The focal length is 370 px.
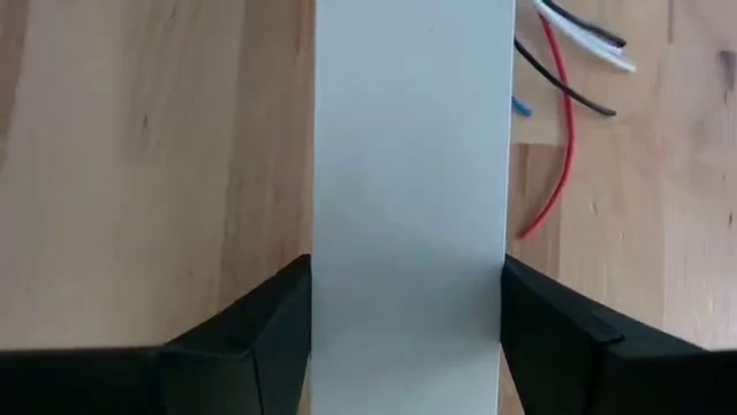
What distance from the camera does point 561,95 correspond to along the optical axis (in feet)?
0.483

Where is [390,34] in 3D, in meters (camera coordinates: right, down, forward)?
(0.005, -0.040, 0.086)

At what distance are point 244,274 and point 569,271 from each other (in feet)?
0.405

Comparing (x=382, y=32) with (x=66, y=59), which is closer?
(x=382, y=32)

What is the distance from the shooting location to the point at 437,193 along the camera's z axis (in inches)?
3.44

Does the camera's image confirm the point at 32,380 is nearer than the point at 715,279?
Yes

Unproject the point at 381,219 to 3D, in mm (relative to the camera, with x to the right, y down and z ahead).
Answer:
(3, 2, 88)

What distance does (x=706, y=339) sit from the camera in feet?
0.478

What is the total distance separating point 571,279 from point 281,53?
5.56 inches

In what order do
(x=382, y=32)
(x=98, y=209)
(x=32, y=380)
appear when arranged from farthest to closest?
(x=98, y=209)
(x=382, y=32)
(x=32, y=380)

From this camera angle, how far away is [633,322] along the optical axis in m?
0.067

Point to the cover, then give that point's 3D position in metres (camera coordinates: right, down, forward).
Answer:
[416,150], at (0.011, -0.014, 0.087)

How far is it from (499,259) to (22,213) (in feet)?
0.535

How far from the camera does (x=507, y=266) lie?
93mm

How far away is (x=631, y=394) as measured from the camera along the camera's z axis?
2.14 inches

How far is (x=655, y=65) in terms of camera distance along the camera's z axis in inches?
5.93

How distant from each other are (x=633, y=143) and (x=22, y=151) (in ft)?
0.765

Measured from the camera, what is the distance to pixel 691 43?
0.152m
